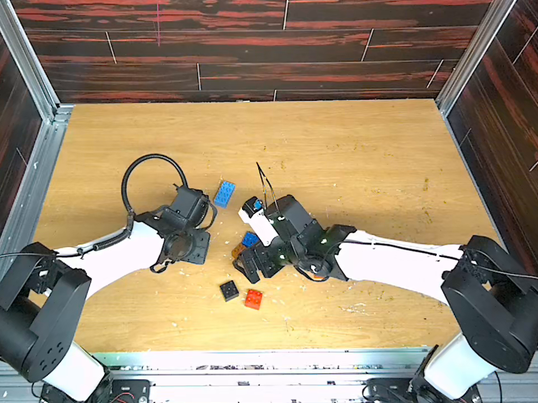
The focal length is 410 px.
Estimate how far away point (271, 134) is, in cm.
117.9
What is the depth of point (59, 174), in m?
1.09
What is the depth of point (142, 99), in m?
1.24
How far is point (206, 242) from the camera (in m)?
0.83
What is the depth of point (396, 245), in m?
0.57
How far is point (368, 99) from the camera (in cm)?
125.8
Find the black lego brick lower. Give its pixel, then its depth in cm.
(228, 289), 87.1 cm
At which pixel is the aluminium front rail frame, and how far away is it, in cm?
(202, 397), 76.9 cm
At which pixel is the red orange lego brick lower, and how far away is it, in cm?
(253, 299), 85.7 cm
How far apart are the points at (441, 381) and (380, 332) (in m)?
0.22
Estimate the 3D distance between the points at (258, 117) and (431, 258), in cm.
74.4
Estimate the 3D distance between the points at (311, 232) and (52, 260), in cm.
40.9
